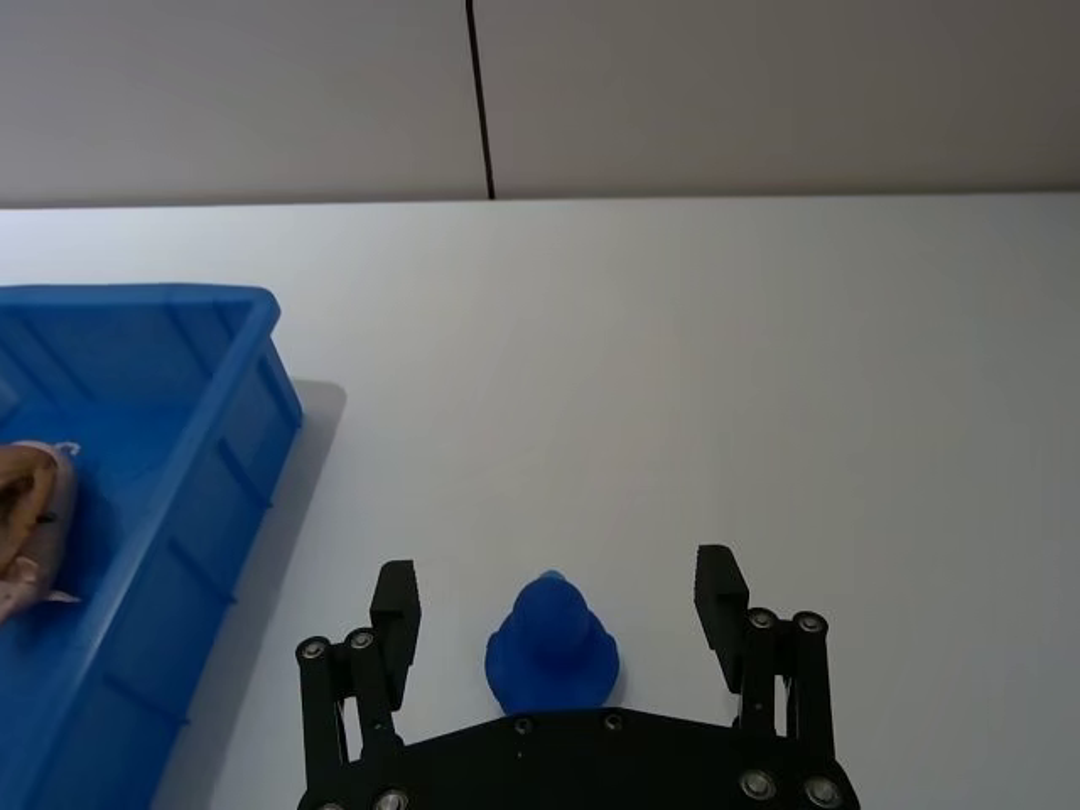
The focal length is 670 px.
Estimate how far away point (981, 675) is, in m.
0.24
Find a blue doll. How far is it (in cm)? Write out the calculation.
Location: (550, 642)
Edge pixels: (486, 646), (612, 636)
Apparent span = √((612 − 486)² + (646 − 636)²) = 126 px
Real span ≈ 4.5 cm
Depth = focal length × real span ÷ apparent span = 670 × 4.5 ÷ 126 = 23.9 cm
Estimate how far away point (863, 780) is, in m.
0.22
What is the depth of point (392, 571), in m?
0.17
